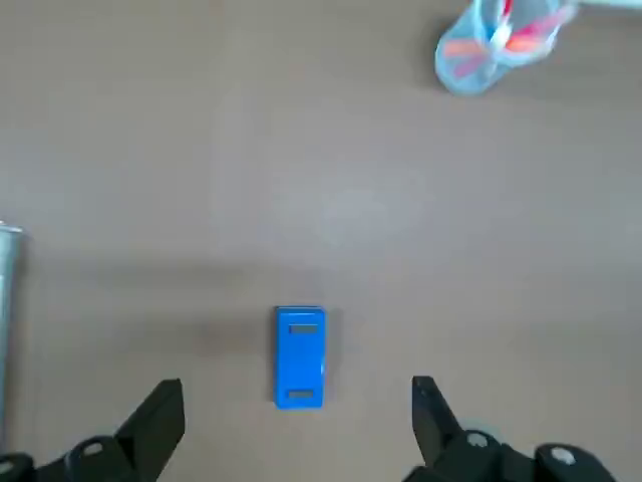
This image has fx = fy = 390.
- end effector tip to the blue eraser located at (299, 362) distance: 11.0 inches
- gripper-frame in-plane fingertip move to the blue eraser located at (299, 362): left: 0.7 inches / down: 4.2 inches
